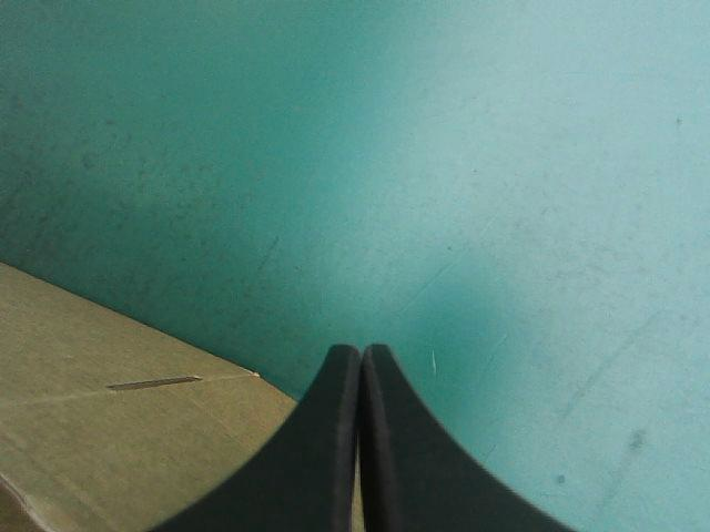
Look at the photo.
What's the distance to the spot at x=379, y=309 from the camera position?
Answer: 270 mm.
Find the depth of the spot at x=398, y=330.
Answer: 268 mm.
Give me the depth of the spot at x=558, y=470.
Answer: 251 mm.
